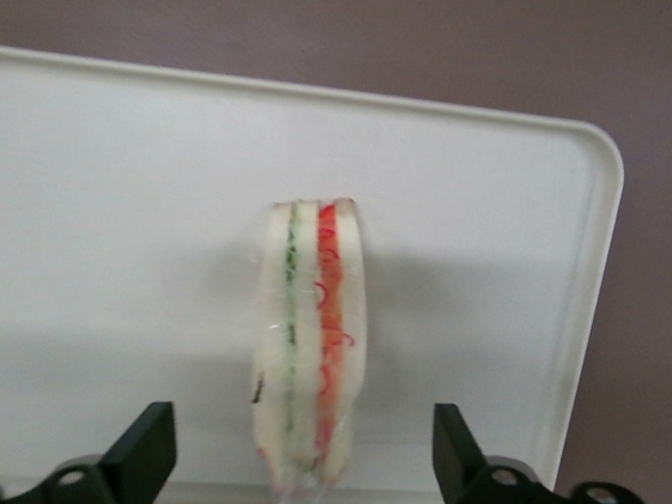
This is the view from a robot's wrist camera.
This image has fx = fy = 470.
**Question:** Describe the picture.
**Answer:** A wrapped sandwich with red and green filling lies on a white tray on a brown surface, with two black gripper fingers at the bottom edge.

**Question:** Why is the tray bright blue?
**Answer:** It isn't blue; it's white.

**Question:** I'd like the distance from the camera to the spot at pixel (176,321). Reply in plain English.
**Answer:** Around 27.4 centimetres.

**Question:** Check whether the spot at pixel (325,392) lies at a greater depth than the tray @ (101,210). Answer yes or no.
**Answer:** No

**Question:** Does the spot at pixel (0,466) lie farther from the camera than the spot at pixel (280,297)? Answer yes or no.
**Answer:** Yes

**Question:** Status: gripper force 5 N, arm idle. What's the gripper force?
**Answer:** 5 N.

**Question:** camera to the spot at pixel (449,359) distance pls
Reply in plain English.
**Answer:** The spot at pixel (449,359) sits about 29.1 centimetres away.

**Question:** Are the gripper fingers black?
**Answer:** Yes, they're black.

